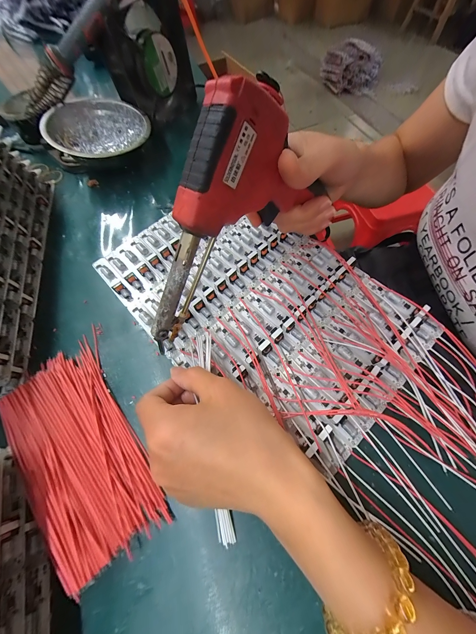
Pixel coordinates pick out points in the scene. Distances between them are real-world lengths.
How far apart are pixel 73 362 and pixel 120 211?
0.652 feet

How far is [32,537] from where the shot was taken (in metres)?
0.165

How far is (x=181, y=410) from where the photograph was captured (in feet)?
0.452

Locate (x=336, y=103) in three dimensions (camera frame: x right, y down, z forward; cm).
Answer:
(63.8, -138.0, 143.4)

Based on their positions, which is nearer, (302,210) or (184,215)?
(184,215)

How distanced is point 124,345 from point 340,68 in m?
2.041

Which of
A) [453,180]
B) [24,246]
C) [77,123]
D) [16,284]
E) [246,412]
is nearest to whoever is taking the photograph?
[246,412]

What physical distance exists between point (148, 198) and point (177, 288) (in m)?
0.203

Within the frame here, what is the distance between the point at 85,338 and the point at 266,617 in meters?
0.244

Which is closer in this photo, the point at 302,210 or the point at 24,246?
the point at 302,210

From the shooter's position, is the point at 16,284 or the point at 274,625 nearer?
the point at 274,625

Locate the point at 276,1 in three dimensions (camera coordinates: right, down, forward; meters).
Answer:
(0.249, -1.997, 1.402)

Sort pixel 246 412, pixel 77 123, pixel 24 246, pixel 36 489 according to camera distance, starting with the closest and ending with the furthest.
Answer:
pixel 246 412 → pixel 36 489 → pixel 24 246 → pixel 77 123

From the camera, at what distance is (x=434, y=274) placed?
9.60 inches

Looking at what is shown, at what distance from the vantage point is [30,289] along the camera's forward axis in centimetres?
25.3

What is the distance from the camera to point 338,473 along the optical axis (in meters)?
0.166

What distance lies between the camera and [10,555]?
0.500 feet

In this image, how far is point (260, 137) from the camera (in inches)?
5.33

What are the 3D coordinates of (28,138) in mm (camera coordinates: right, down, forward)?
(-330, -282, 368)

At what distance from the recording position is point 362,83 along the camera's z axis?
1.413 metres

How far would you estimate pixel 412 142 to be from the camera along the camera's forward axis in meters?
0.269

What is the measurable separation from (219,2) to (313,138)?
7.212 feet

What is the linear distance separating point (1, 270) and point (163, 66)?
1.099 feet
